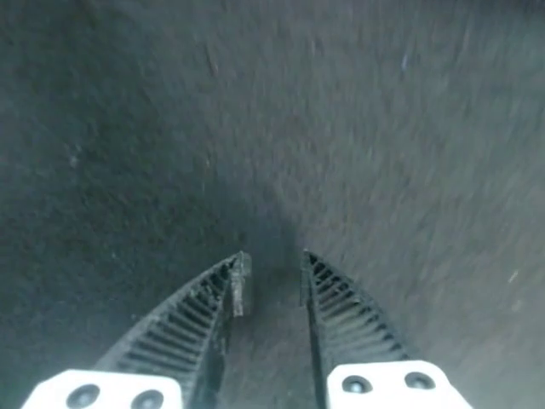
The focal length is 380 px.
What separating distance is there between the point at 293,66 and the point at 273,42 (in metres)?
0.011

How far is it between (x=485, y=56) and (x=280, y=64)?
74 millimetres

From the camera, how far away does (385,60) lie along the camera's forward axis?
0.445ft

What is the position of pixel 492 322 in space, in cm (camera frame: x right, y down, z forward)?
(7.4, 4.1, 13.6)

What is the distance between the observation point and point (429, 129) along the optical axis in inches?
5.35

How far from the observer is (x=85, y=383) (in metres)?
0.073

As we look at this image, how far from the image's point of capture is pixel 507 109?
0.137 metres

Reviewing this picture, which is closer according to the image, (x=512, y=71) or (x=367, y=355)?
(x=367, y=355)

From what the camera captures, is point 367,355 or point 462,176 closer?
point 367,355

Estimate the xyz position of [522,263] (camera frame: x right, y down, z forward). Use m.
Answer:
(0.085, 0.021, 0.136)

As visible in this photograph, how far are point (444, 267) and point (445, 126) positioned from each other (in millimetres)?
50

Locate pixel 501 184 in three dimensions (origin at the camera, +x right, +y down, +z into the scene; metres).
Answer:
(0.078, -0.007, 0.137)

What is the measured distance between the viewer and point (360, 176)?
13.4 cm

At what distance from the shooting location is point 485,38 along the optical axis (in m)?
0.138

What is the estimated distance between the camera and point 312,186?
0.133 meters

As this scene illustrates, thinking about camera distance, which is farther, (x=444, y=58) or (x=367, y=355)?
(x=444, y=58)

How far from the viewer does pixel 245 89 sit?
0.435 feet

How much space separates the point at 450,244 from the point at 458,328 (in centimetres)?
3.0

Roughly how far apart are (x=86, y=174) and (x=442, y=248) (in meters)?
0.122

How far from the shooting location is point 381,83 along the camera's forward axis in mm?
135
